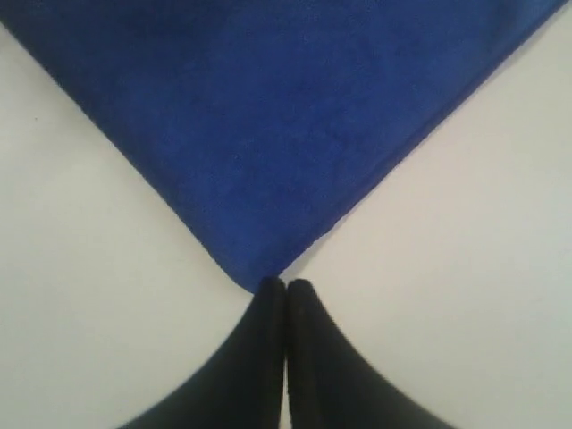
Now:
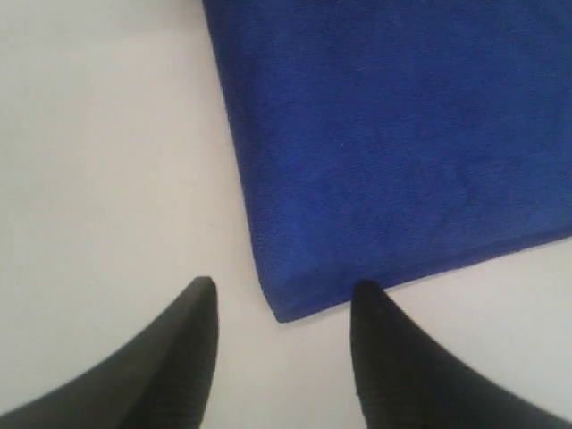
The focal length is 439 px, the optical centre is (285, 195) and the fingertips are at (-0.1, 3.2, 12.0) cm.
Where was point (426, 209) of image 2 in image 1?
[320, 166]
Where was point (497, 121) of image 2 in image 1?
[333, 83]
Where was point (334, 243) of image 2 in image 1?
[270, 224]
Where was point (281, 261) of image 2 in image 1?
[237, 254]
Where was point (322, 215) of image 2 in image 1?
[249, 210]
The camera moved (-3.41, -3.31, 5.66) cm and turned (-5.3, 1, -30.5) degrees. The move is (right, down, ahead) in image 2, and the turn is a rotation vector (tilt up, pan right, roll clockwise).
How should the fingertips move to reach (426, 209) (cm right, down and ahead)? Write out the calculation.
Match in image 1: (320, 166)
Lens distortion: small
Corrected for the turn = (320, 166) rotated by (5.3, -1, 30.5) degrees = (333, 147)
Parallax in x = 333 − 426 = -93 px
Pixels from centre = 333 − 285 = 48 px
Depth = (focal length × move right − pixels from centre × move ahead) / parallax = (439 × (-3.41) − 48 × 5.66) / (-93) = (-1496.99 − 271.68) / (-93) = -1768.67 / (-93) = 19.0 cm
Right of the camera = (x − centre x) × depth / focal length = (426 − 285) × 19.0 / 439 = 6.1 cm
Down from the camera = (y − centre y) × depth / focal length = (209 − 195) × 19.0 / 439 = 0.6 cm
From the fingertips = (right, down, depth) − fingertips = (6.1, 0.6, 19.0) − (-0.1, 3.2, 12.0) = (6.2, -2.6, 7.0) cm
Between the fingers? no
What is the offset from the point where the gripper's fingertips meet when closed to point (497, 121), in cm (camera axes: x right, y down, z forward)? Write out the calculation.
Match in image 1: (333, 83)
Lens distortion: small
Corrected for the turn = (333, 83) rotated by (5.3, -1, 30.5) degrees = (389, 80)
Parallax in x = 389 − 497 = -108 px
Pixels from centre = 389 − 285 = 104 px
Depth = (focal length × move right − pixels from centre × move ahead) / parallax = (439 × (-3.41) − 104 × 5.66) / (-108) = (-1496.99 − 588.64) / (-108) = -2085.63 / (-108) = 19.3 cm
Right of the camera = (x − centre x) × depth / focal length = (497 − 285) × 19.3 / 439 = 9.3 cm
Down from the camera = (y − centre y) × depth / focal length = (121 − 195) × 19.3 / 439 = -3.3 cm
From the fingertips = (right, down, depth) − fingertips = (9.3, -3.3, 19.3) − (-0.1, 3.2, 12.0) = (9.4, -6.5, 7.3) cm
Between the fingers? no
